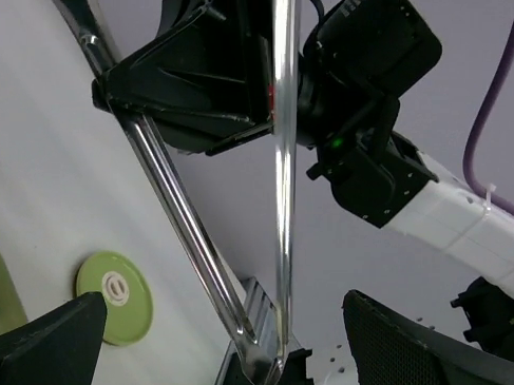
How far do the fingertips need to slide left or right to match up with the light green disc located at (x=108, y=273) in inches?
5.3 inches to the left
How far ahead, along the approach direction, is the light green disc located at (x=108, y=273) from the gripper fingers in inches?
8.3 inches
